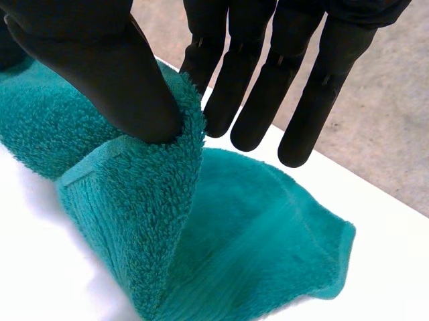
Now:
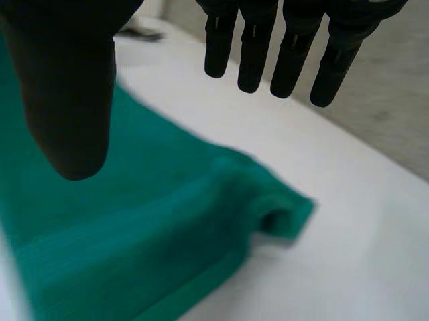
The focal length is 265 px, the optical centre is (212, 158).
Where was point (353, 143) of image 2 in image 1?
[320, 154]
